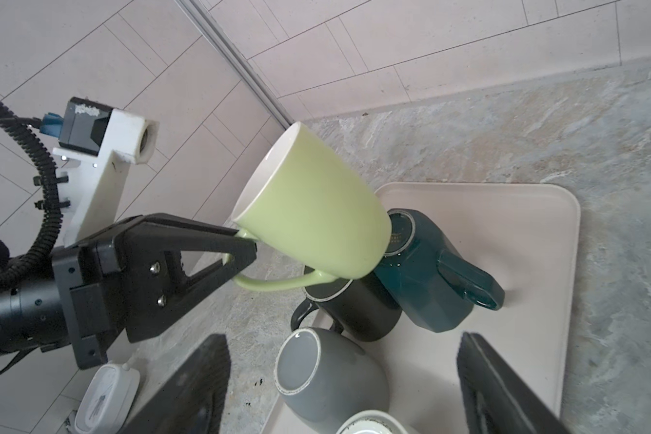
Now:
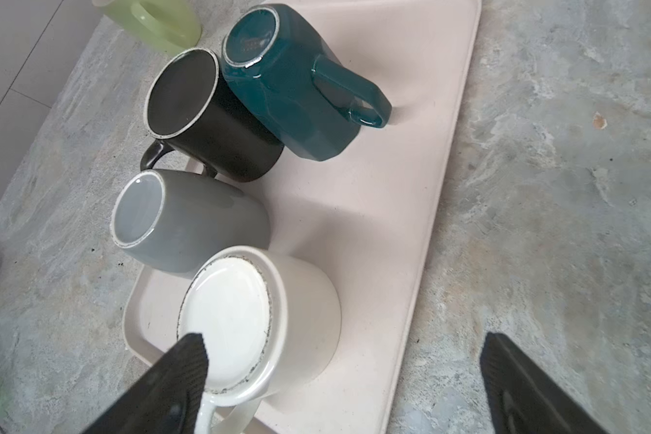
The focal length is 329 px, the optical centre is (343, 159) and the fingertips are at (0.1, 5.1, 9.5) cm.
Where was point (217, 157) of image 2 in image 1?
[346, 316]
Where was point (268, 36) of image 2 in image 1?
[406, 235]
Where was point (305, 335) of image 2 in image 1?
out of view
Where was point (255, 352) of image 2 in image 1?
out of view
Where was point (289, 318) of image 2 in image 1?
out of view
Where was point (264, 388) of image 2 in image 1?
out of view
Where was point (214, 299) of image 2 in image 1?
out of view
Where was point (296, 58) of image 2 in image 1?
[426, 252]
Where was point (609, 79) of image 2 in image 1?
out of view
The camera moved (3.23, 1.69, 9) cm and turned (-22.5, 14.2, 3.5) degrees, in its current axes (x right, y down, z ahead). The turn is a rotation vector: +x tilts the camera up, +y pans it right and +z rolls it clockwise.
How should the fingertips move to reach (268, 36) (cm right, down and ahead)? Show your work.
Same point in image 1: (406, 235)
Lens distortion: small, but non-square pixels can throw off triangulation
Depth by eye ≈ 22.1 cm
Right of the camera ≈ -5.0 cm
Down from the camera ≈ -7.7 cm
Offset = (right, down, depth) − fingertips = (-5.0, -7.7, 22.1) − (0.1, 5.1, 9.5) = (-5.1, -12.8, 12.6) cm
Would closing now pinch that exact spot? no
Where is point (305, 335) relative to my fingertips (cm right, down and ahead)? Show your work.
Same point in image 1: out of view, so can't triangulate
Depth by eye ≈ 20.4 cm
Right of the camera ≈ -2.3 cm
Down from the camera ≈ 10.1 cm
Offset = (right, down, depth) − fingertips = (-2.3, 10.1, 20.4) − (0.1, 5.1, 9.5) = (-2.4, 5.0, 10.9) cm
Would closing now pinch that exact spot? no
